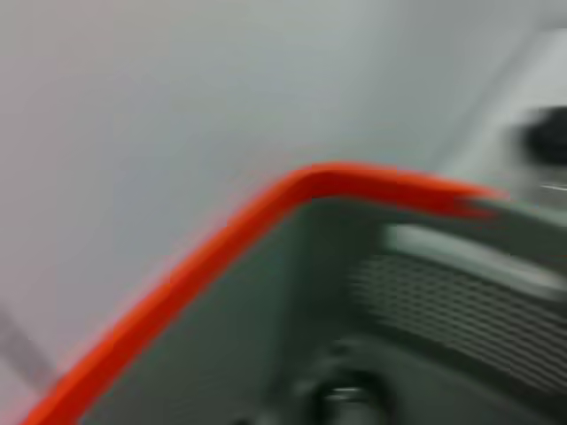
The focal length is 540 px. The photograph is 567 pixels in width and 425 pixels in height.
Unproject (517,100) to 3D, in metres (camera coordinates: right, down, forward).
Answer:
(0.299, -0.144, 0.679)

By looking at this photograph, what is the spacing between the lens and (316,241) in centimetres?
41.0

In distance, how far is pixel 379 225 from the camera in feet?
1.258

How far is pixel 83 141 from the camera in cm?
25.1

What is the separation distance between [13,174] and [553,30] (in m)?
0.737

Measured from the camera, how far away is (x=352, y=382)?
45.7 centimetres

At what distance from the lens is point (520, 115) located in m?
0.659

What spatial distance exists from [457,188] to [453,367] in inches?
7.13

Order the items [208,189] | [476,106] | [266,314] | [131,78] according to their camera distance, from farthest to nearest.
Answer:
1. [476,106]
2. [266,314]
3. [208,189]
4. [131,78]

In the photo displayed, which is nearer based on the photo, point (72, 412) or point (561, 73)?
point (72, 412)

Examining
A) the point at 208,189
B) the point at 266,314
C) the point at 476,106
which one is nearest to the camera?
the point at 208,189

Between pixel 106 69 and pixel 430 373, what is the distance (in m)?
0.346

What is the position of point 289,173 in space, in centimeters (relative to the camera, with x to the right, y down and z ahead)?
(0.8, -3.0, 38.0)

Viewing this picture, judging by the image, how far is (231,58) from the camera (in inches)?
11.69

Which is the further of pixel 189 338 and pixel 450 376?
pixel 450 376

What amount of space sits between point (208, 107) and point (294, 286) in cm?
17.4

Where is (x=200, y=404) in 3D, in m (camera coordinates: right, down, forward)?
(-0.053, 0.131, 0.376)

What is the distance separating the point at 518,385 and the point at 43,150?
36.7 centimetres

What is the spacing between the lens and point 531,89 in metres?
0.688

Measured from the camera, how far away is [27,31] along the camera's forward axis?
8.47 inches

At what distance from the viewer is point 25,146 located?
232 mm

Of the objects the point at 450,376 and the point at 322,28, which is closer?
the point at 322,28

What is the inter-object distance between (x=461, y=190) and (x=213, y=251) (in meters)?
0.156
